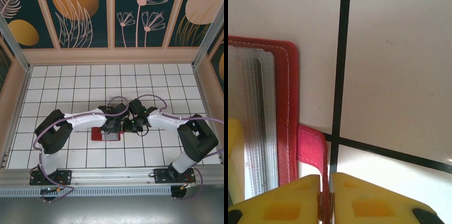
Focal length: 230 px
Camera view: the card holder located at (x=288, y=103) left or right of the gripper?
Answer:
It's left for the card holder located at (x=288, y=103).
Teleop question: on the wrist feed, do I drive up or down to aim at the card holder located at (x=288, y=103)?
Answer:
It has to go up to point at the card holder located at (x=288, y=103).
